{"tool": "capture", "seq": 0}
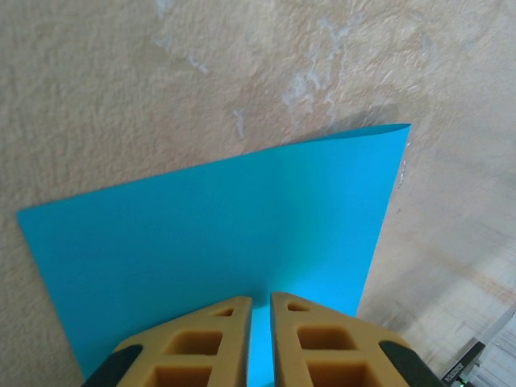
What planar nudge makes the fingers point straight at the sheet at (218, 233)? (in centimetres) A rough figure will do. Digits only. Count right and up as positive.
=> (-1, 3)
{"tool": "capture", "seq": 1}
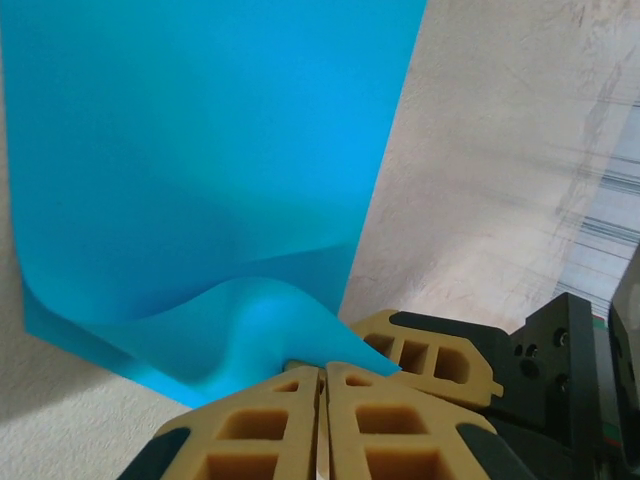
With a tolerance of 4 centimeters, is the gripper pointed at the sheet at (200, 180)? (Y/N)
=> N.
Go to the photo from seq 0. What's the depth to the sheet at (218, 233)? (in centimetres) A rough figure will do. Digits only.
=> 7
